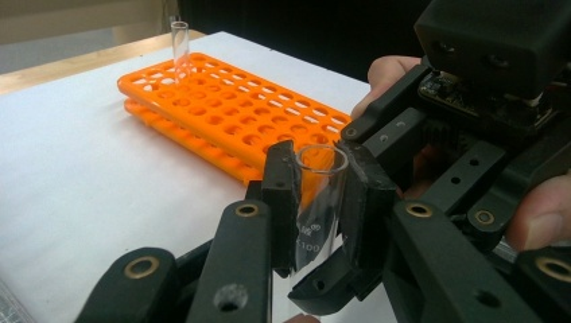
Measure how far the spot at (18, 158) and the spot at (78, 211) are from each other. Give it in centimeters.
10.0 centimeters
What distance is the spot at (300, 69) from the camera at (centimeters)?
50.5 centimeters
Estimate the camera's range to the spot at (18, 158). Give it in centimeters.
27.4 centimeters
